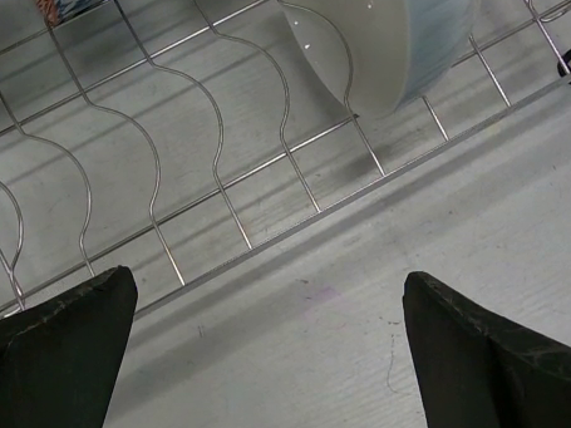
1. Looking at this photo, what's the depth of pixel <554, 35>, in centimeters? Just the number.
31.3
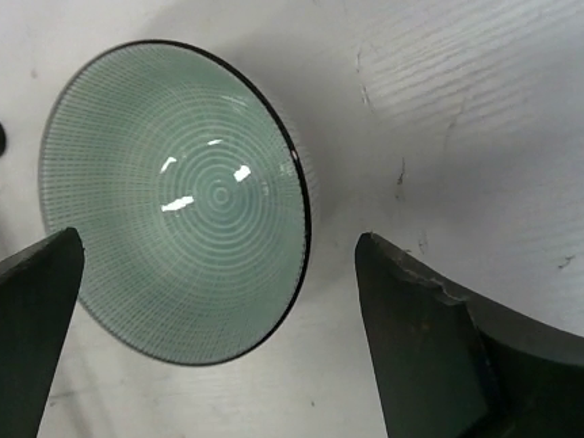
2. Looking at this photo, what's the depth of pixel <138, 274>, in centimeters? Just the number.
22.0
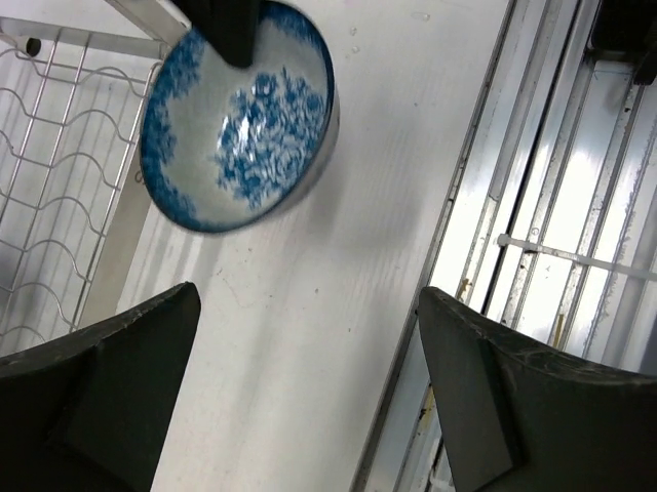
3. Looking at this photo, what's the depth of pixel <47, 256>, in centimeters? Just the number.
40.2
